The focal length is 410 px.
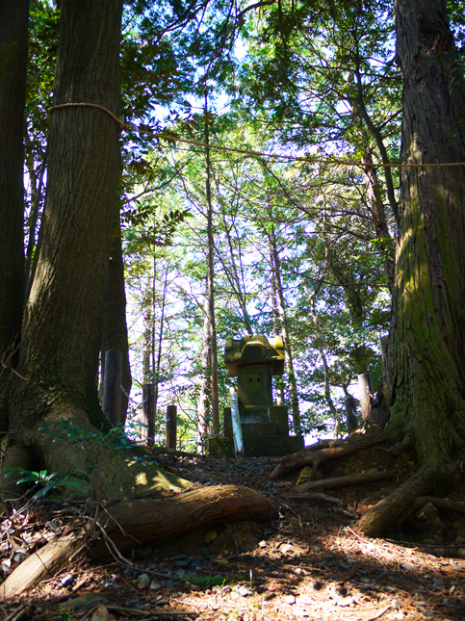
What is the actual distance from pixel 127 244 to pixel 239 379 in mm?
7494

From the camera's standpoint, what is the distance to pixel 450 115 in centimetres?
432

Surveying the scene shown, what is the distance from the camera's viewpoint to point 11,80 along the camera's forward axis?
3.62 m

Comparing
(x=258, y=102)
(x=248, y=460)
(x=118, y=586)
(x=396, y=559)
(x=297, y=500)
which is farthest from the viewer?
(x=258, y=102)

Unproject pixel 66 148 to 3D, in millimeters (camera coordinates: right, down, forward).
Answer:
(-1298, -1268, 3236)

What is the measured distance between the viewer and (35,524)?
6.97 feet

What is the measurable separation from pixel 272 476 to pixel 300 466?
0.27 metres

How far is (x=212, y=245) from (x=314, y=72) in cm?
428

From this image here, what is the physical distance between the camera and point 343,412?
46.0 ft

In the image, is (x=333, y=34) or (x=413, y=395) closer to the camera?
(x=413, y=395)

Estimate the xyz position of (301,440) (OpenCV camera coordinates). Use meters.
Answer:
(1.00, 1.88, 5.97)

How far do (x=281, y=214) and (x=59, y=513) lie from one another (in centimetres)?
1192

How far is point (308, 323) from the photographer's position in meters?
13.0

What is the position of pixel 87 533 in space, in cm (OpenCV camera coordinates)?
(-67, 102, 189)

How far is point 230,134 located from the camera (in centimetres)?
1384

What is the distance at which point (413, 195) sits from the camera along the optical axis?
4.26 m

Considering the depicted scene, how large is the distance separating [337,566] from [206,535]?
736 millimetres

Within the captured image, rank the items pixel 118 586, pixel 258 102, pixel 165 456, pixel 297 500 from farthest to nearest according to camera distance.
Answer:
pixel 258 102, pixel 165 456, pixel 297 500, pixel 118 586

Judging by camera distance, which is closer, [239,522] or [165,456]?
[239,522]

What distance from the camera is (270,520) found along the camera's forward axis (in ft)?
8.74

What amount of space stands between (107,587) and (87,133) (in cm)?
306

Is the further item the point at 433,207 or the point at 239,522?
the point at 433,207

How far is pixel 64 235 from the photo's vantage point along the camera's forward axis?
120 inches
